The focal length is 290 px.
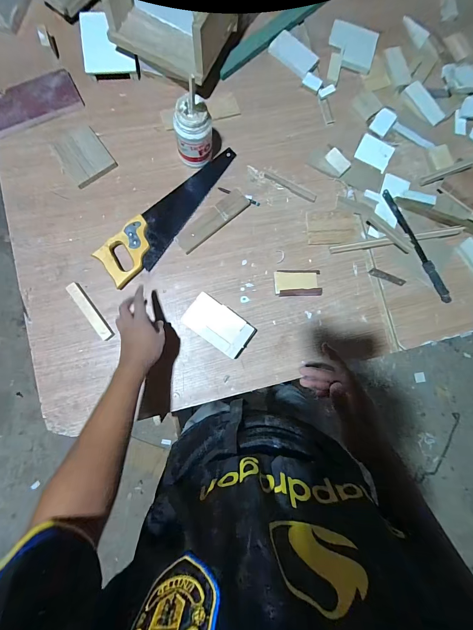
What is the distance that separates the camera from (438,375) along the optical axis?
1.427 metres

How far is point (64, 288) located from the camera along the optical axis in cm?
61.7

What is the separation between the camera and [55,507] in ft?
1.051

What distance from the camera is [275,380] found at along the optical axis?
64.6cm

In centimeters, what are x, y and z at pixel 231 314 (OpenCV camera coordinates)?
(-1.0, -0.1, 61.6)

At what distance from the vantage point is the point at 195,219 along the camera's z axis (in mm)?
656

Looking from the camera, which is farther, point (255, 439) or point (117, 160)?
point (117, 160)

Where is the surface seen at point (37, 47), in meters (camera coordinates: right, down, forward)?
(-0.448, -0.602, 0.655)

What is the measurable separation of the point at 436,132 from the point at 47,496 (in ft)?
3.443

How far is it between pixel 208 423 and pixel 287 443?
0.193 m

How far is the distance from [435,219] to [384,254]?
165 millimetres

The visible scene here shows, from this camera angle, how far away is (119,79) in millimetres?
683

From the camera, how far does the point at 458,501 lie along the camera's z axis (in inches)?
54.75

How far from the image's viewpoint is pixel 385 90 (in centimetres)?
72.7

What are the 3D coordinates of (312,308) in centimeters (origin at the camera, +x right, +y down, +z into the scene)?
(17.5, -1.5, 67.2)

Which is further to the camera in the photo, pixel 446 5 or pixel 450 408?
pixel 450 408

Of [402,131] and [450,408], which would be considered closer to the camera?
[402,131]

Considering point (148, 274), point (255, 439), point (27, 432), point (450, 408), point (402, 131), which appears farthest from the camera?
point (450, 408)

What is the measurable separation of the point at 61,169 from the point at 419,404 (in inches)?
66.62

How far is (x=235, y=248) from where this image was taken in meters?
0.667

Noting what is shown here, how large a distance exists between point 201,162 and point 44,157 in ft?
1.128

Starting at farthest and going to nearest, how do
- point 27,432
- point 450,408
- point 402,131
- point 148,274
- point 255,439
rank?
point 450,408 > point 27,432 > point 402,131 > point 148,274 > point 255,439

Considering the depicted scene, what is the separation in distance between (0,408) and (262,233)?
53.36 inches
